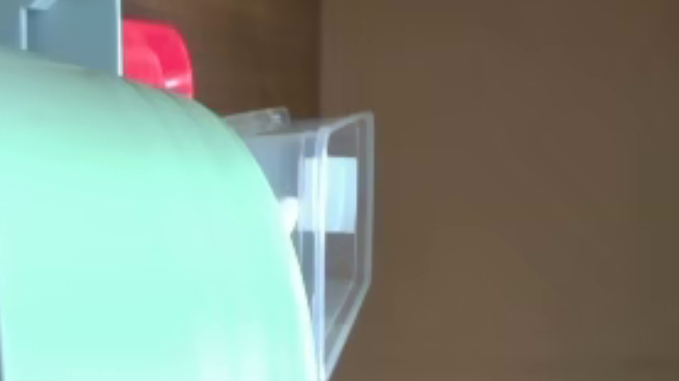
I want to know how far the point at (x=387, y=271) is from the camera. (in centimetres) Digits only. 113.3
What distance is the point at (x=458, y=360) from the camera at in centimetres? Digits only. 113.8
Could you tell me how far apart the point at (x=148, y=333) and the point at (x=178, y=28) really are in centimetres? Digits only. 48.0
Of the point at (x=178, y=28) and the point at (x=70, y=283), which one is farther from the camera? point at (x=178, y=28)
